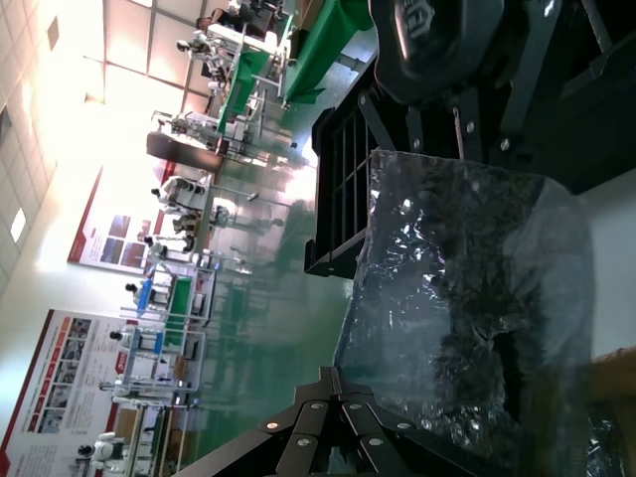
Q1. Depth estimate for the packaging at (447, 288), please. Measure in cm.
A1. Approximately 19.5cm.

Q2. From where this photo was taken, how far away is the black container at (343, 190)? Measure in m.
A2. The black container at (343, 190) sits about 0.658m away.

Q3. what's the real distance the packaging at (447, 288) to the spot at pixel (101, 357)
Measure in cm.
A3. Estimated: 770.2cm.

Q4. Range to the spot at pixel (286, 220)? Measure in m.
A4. The camera is 4.002m from the spot at pixel (286, 220).

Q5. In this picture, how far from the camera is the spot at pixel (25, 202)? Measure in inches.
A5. I'd estimate 255.4in.

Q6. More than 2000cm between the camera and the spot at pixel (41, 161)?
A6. Nope.

